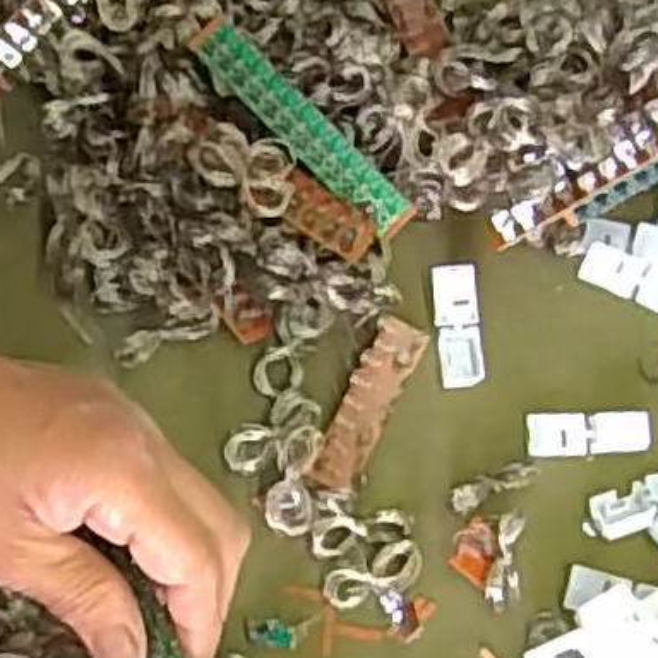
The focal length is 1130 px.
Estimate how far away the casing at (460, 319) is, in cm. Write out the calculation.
Edges: (452, 264), (464, 390)
True span: about 5.8 cm
Apparent span = sqrt((464 - 452)^2 + (390 - 264)^2) = 127 px
Depth = focal length * true span / apparent span = 1130 * 5.8 / 127 = 51.6 cm
